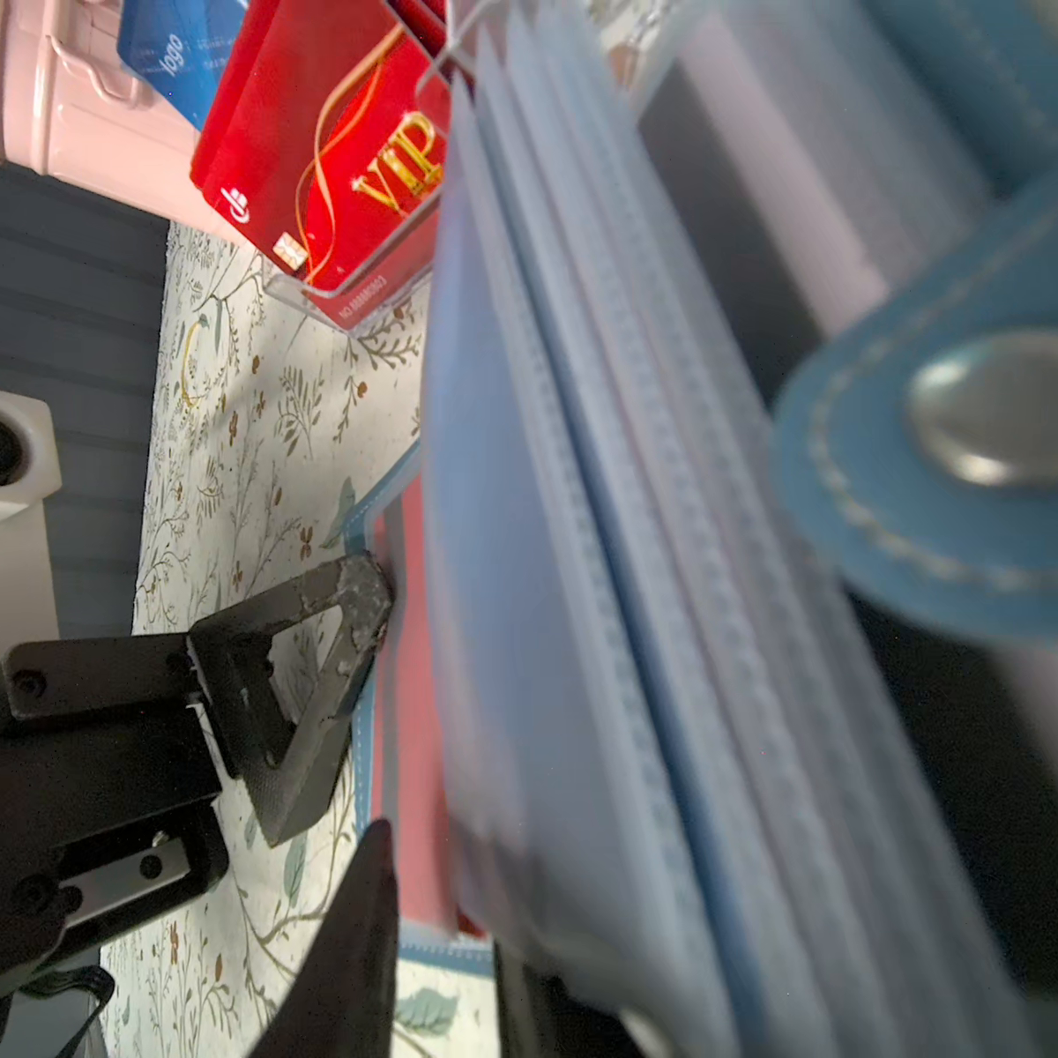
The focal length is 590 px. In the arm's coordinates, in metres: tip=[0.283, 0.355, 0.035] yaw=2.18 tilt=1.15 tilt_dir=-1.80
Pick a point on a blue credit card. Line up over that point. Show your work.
Blue credit card: pixel (174, 34)
Where the gripper would land: (544, 836)
Error right in the image ~ -0.045 m
Error up in the image ~ 0.175 m
Image right, in the arm's axes = (cos(yaw), sin(yaw)) = (cos(2.18), sin(2.18)) = (-0.572, 0.820)
Image up, in the arm's axes = (-sin(yaw), cos(yaw)) = (-0.820, -0.572)
Move = error right * image right + error up * image up = -0.045 * (-0.572, 0.820) + 0.175 * (-0.820, -0.572) = (-0.118, -0.137) m
Target = tip + move = (0.283, 0.355) + (-0.118, -0.137) = (0.165, 0.218) m
Distance to move = sqrt((-0.118)**2 + (-0.137)**2) = 0.181 m
Lined up to begin with (within 0.02 m)? 0.181 >= 0.02, so no
